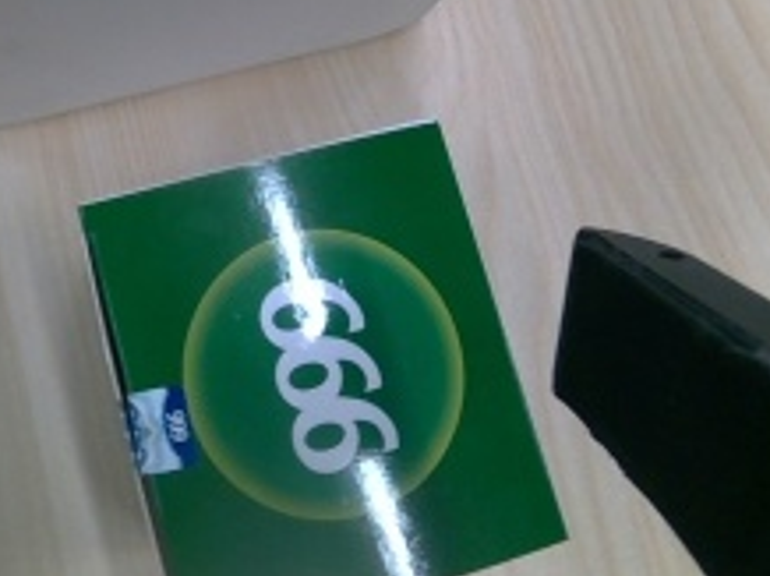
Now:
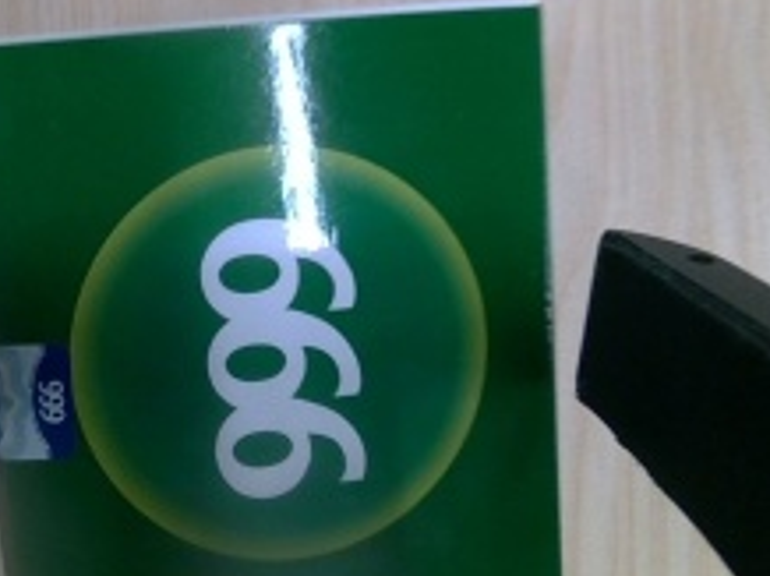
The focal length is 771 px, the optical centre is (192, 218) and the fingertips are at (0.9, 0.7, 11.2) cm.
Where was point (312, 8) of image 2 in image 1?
[293, 149]
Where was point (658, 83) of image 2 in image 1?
[562, 170]
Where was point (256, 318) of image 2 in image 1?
[302, 346]
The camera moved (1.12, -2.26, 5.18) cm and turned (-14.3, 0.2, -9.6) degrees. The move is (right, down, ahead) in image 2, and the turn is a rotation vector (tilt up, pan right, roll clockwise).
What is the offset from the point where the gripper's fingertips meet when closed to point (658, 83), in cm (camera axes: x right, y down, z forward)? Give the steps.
Same point in image 1: (562, 170)
Lens distortion: small
Corrected for the turn = (562, 170) rotated by (14.3, -0.2, 9.6) degrees = (592, 37)
Disparity in x = 592 - 658 = -66 px
Pixels from centre = 592 - 192 = 400 px
Depth = (focal length · move right - pixels from centre · move ahead) / disparity = (771 · 1.12 - 400 · 5.18) / (-66) = (863.52 - 2072) / (-66) = -1208.48 / (-66) = 18.3 cm
Right of the camera = (x - centre x) · depth / focal length = (658 - 192) · 18.3 / 771 = 11.1 cm
Down from the camera = (y - centre y) · depth / focal length = (83 - 218) · 18.3 / 771 = -3.2 cm
From the fingertips = (right, down, depth) - fingertips = (11.1, -3.2, 18.3) - (0.9, 0.7, 11.2) = (10.2, -3.9, 7.1) cm
Between the fingers? no
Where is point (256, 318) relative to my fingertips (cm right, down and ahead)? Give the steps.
Same point in image 1: (302, 346)
Lens distortion: small
Corrected for the turn = (302, 346) rotated by (14.3, -0.2, 9.6) degrees = (291, 169)
Disparity in y = 169 - 318 = -149 px
Pixels from centre = 169 - 218 = -49 px
Depth = (focal length · move down - pixels from centre · move ahead) / disparity = (771 · (-2.26) - (-49) · 5.18) / (-149) = (-1742.46 - (-253.82)) / (-149) = -1488.64 / (-149) = 10.0 cm
Right of the camera = (x - centre x) · depth / focal length = (256 - 192) · 10.0 / 771 = 0.8 cm
Down from the camera = (y - centre y) · depth / focal length = (318 - 218) · 10.0 / 771 = 1.3 cm
From the fingertips = (right, down, depth) - fingertips = (0.8, 1.3, 10.0) - (0.9, 0.7, 11.2) = (-0.1, 0.6, -1.2) cm
Between the fingers? yes
